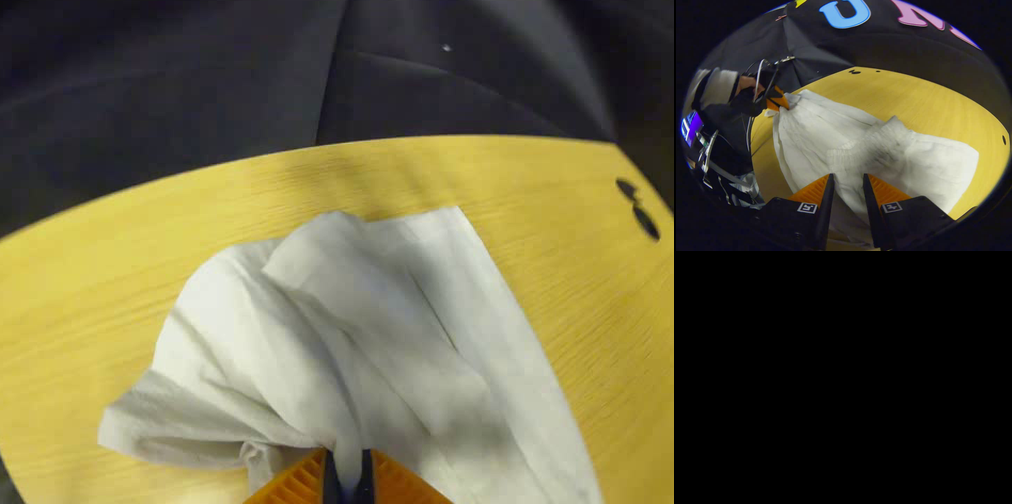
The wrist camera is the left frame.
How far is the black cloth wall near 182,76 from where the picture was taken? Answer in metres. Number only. 0.401
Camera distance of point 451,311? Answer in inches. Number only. 6.8
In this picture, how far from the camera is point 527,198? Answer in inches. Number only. 9.4
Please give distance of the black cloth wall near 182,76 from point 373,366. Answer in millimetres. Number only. 501
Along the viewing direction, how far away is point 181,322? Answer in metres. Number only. 0.145
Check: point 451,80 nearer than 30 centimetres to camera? no
